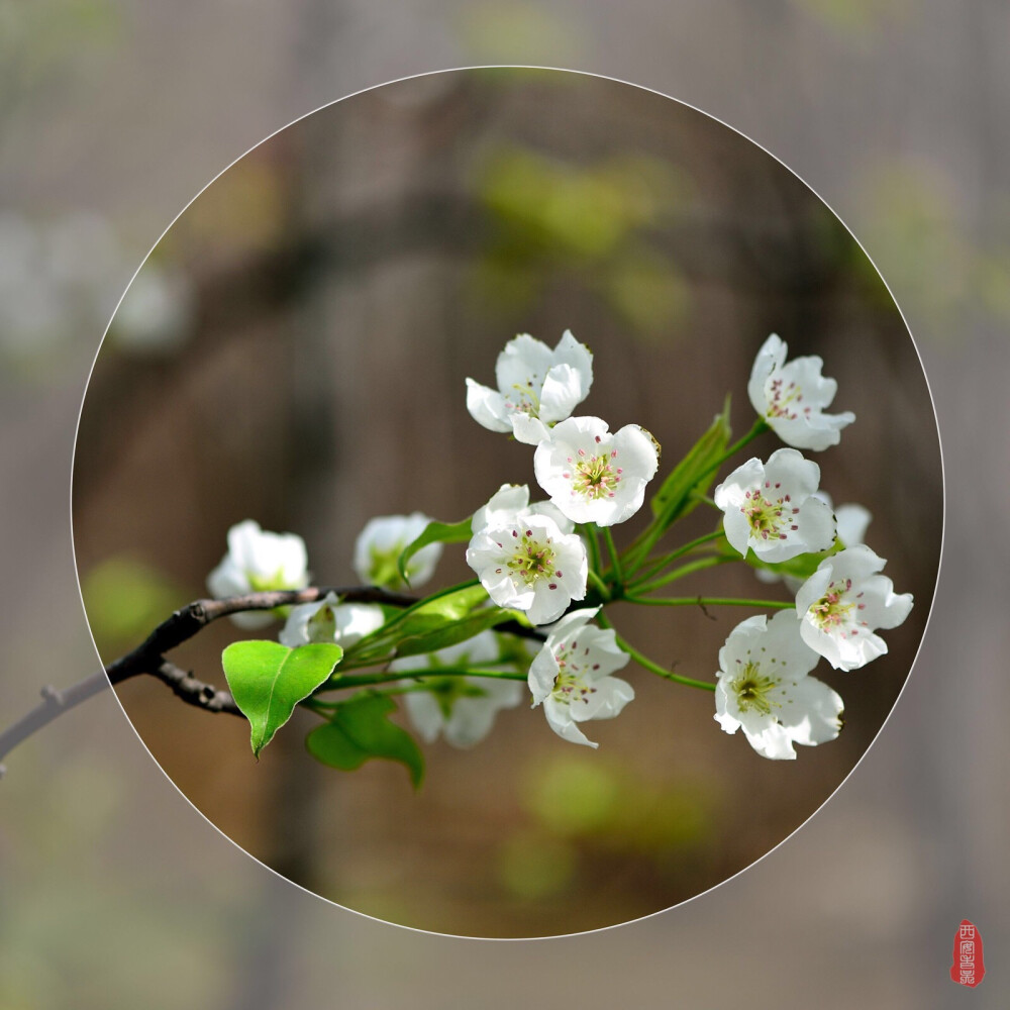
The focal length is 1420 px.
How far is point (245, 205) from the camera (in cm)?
41.7
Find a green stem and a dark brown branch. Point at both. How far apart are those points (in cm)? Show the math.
Green stem: at (415, 675), depth ≈ 32.7 cm
Dark brown branch: at (226, 607), depth ≈ 32.4 cm
Offset in the image plane ≈ 4.6 cm
Depth offset = 32.7 - 32.4 = 0.3 cm
Distance = sqrt(offset in the image plane^2 + depth offset^2) = sqrt(4.6^2 + 0.3^2) = 4.6 cm
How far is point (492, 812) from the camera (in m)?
0.436
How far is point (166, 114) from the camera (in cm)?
47.9
